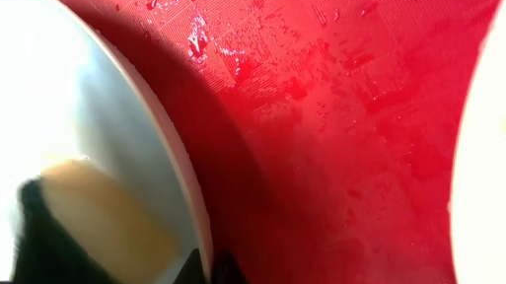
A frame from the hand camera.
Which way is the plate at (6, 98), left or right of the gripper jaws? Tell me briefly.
My answer: left.

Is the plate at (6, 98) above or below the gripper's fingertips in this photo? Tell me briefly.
The plate at (6, 98) appears above the gripper's fingertips in the photo.

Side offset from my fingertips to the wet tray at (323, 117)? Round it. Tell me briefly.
Probably 1 inch right.

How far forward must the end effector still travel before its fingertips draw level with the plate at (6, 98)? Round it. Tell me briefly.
Something like 2 inches.

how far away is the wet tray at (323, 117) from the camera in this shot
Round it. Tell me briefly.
Depth: 3 inches.

